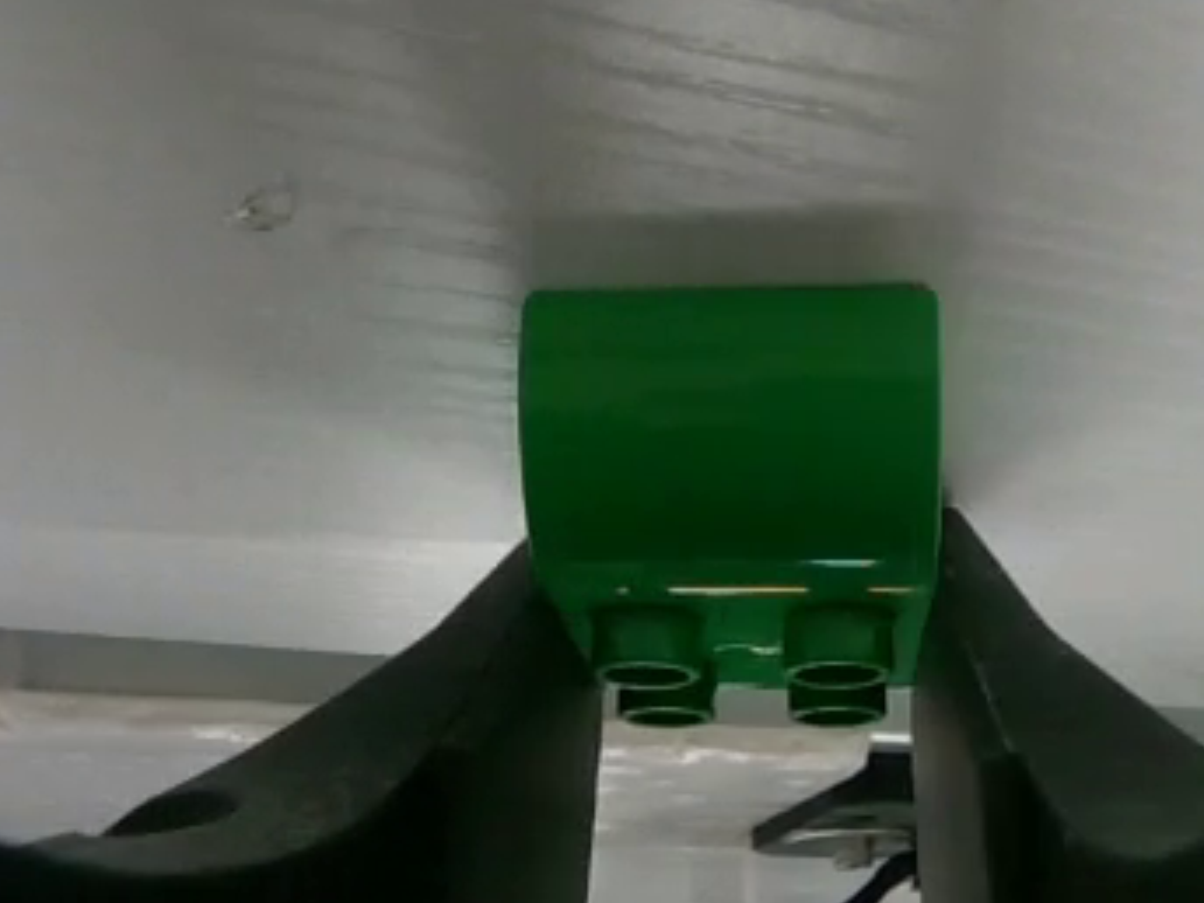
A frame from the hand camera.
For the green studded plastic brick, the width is 0.030 m.
